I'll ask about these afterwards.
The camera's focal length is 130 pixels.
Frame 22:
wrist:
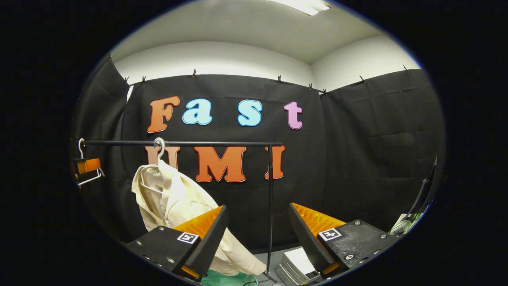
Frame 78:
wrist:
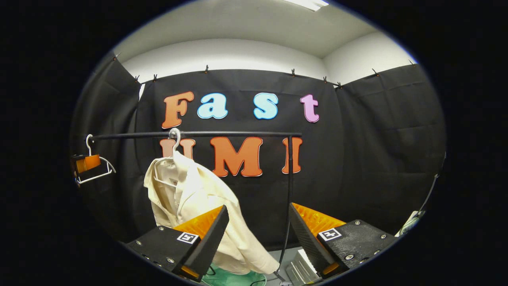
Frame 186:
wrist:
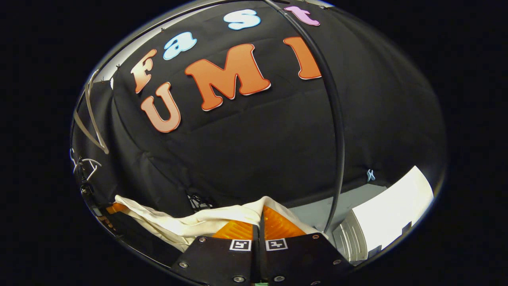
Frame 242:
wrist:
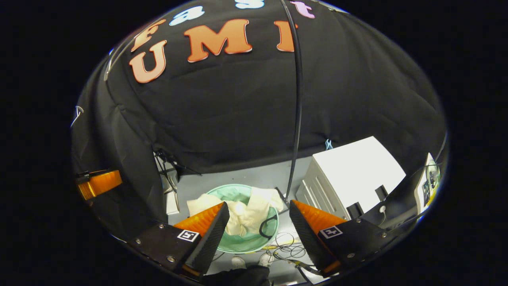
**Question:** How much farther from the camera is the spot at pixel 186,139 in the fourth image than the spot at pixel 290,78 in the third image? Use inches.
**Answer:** 18.2 inches.

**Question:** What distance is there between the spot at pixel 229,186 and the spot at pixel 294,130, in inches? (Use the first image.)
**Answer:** 32.6 inches.

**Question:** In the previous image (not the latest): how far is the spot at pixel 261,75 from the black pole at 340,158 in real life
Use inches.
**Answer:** 22.3 inches.

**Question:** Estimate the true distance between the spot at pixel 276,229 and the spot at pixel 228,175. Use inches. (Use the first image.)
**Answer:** 33.8 inches.

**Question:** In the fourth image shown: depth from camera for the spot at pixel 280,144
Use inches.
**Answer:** 48.5 inches.

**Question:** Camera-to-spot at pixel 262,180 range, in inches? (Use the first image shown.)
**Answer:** 40.6 inches.

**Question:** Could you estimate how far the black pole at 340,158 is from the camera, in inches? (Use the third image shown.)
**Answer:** 9.6 inches.

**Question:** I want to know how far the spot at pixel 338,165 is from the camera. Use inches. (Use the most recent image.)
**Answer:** 23.2 inches.

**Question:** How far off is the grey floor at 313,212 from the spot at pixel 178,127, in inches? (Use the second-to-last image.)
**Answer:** 55.7 inches.

